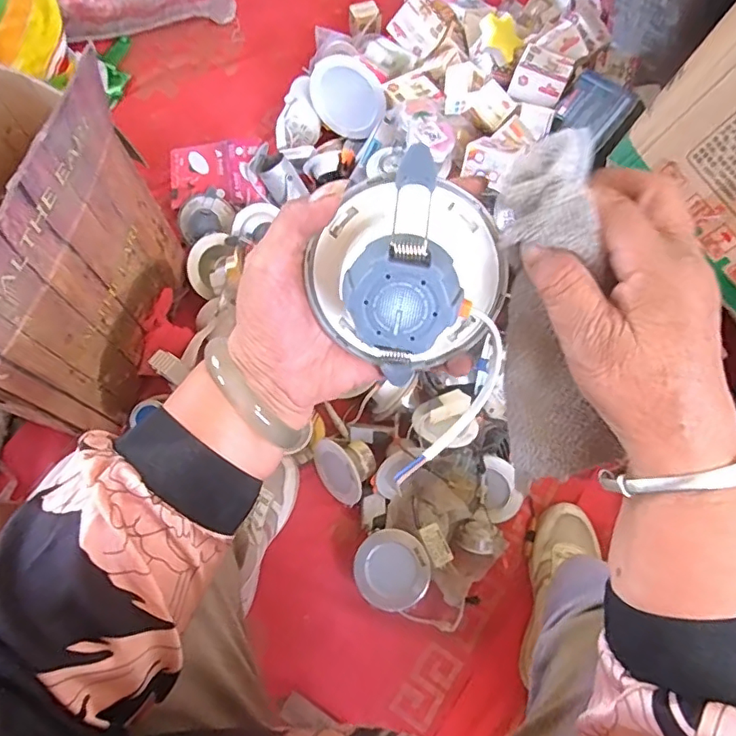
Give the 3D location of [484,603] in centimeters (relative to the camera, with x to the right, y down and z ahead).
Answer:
(16.0, 32.4, 74.6)

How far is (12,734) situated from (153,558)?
8.3 cm

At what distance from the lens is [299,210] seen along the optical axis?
24.7 cm

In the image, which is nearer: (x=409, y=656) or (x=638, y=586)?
(x=638, y=586)

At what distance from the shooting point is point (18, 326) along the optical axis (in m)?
0.506

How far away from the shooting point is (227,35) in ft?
3.668

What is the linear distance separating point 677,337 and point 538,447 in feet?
0.312

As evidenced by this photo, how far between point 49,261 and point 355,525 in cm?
51.4

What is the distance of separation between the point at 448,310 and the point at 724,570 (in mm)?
151

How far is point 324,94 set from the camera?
910 mm

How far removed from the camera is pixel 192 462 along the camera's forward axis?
276 mm

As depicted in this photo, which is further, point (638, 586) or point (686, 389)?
point (638, 586)

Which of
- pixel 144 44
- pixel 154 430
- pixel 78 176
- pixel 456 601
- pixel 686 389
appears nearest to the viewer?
pixel 686 389

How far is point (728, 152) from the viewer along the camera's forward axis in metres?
0.666

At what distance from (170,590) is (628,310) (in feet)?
0.831

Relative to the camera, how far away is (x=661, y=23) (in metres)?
0.952

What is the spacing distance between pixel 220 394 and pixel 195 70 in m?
1.050

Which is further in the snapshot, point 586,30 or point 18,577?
point 586,30

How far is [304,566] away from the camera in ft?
2.544

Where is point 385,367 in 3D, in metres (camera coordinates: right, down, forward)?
(0.009, 0.000, 0.281)

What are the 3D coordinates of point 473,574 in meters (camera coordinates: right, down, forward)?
(0.149, 0.292, 0.766)

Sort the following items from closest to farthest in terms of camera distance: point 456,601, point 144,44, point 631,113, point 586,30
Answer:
1. point 456,601
2. point 631,113
3. point 586,30
4. point 144,44

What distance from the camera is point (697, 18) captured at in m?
0.894
